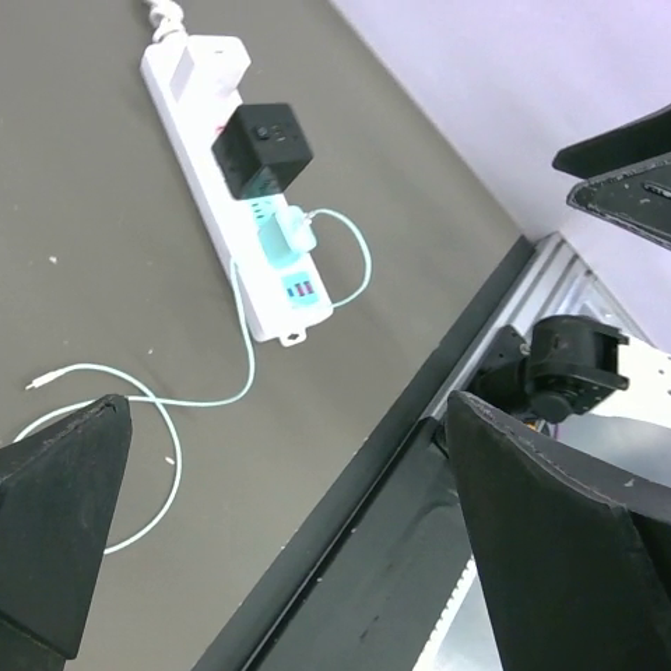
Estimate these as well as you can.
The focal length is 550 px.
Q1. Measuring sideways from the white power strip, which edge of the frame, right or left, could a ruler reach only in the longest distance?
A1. right

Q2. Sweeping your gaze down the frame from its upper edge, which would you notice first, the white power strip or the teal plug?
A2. the white power strip

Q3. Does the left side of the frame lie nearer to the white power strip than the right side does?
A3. yes

